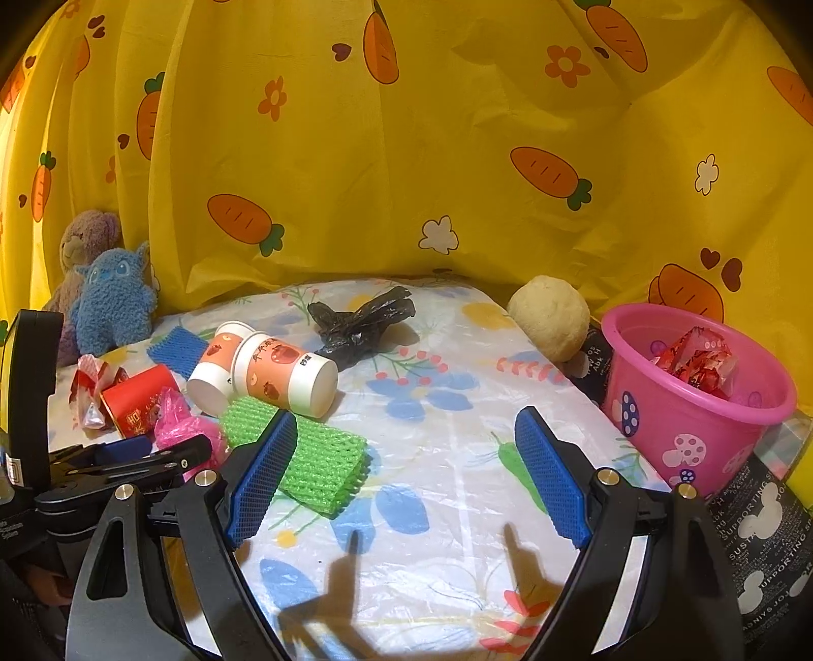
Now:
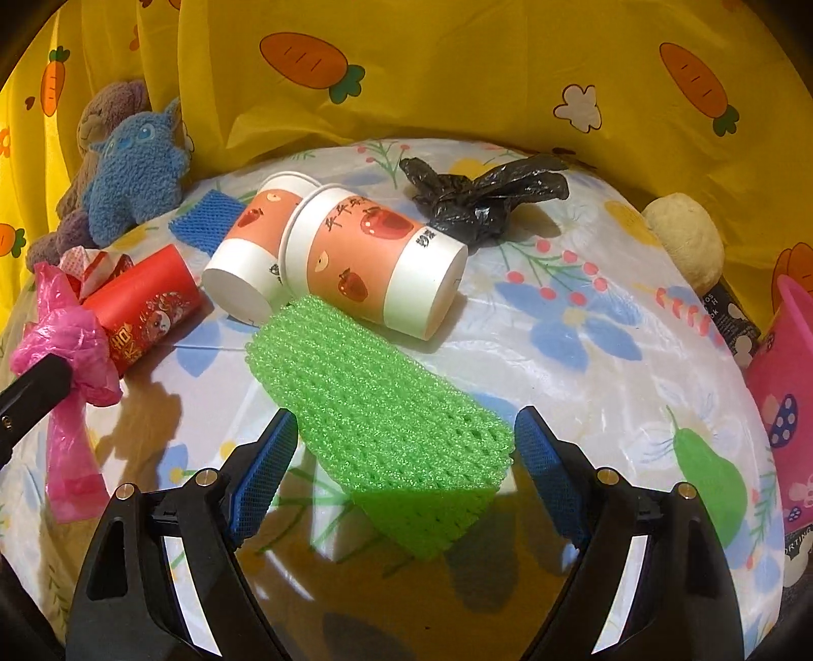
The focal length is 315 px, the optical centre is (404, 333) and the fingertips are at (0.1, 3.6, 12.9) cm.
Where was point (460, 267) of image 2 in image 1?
[333, 375]
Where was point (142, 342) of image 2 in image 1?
[146, 423]
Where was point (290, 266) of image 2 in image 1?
[237, 382]
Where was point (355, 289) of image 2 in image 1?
[272, 392]
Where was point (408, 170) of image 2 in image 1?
[313, 312]
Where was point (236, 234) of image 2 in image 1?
[206, 360]
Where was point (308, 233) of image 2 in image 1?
[245, 362]
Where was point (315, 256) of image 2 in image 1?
[250, 376]
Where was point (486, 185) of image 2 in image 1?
[356, 318]
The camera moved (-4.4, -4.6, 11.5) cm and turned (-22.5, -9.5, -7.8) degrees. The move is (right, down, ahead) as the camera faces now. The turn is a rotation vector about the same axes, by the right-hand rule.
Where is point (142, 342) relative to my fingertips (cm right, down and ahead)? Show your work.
Same point in image 1: (146, 423)
Lens distortion: too large to triangulate
Estimated depth ≈ 14.6 cm
Right of the camera ≈ -16.4 cm
Down from the camera ≈ 0.6 cm
From the fingertips = (right, down, depth) − fingertips = (-16.4, 0.6, 14.6) − (0.1, 3.6, 12.9) = (-16.5, -3.0, 1.7) cm
Between the fingers? no
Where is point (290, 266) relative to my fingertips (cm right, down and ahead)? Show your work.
Same point in image 1: (237, 382)
Lens distortion: too large to triangulate
Estimated depth ≈ 14.8 cm
Right of the camera ≈ -5.7 cm
Down from the camera ≈ -3.3 cm
From the fingertips = (right, down, depth) − fingertips = (-5.7, -3.3, 14.8) − (0.1, 3.6, 12.9) = (-5.8, -6.9, 1.9) cm
Between the fingers? no
